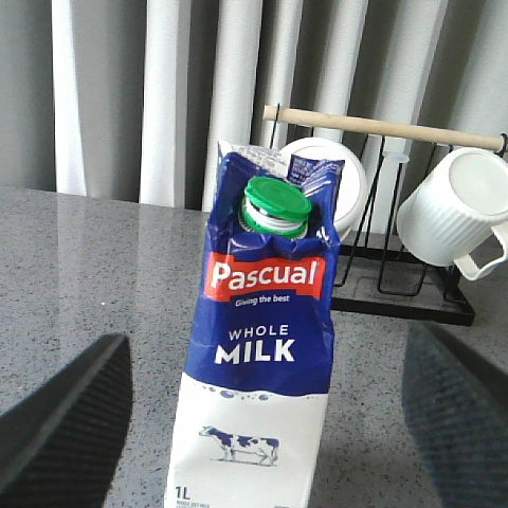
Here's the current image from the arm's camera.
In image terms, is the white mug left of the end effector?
No
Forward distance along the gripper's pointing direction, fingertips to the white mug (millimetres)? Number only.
323
